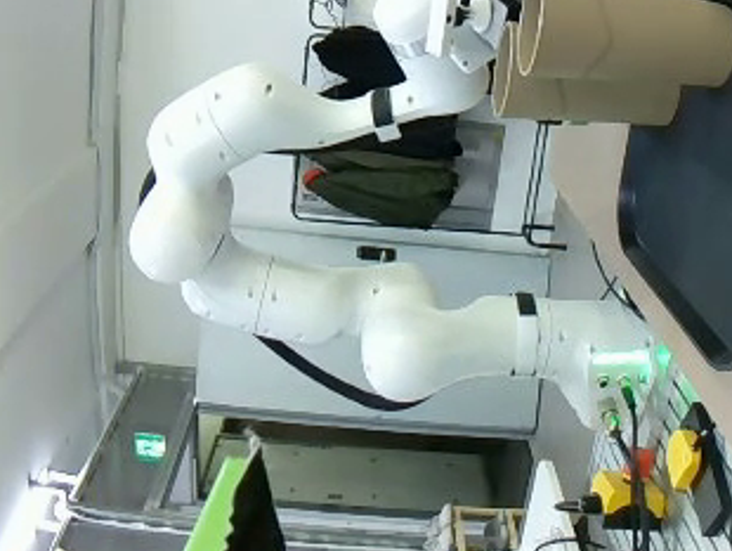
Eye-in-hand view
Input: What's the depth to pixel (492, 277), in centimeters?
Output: 466.3 cm
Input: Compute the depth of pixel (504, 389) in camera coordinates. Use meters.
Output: 4.687 m
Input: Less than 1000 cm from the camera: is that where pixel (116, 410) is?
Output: Yes
